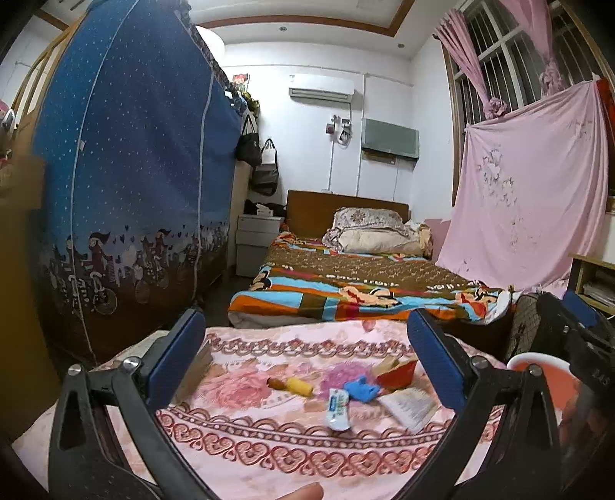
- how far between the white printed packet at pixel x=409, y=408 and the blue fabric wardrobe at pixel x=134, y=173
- The distance is about 0.91 m.
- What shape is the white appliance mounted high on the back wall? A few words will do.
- A long horizontal rectangle
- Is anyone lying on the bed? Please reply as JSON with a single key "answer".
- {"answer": "no"}
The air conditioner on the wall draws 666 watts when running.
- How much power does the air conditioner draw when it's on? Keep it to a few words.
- 666 watts
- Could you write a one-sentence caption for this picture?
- A robot gripper hovers over small items scattered on a floral cloth in a bedroom.
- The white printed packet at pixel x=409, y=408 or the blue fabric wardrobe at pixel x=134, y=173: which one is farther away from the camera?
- The blue fabric wardrobe is farther.
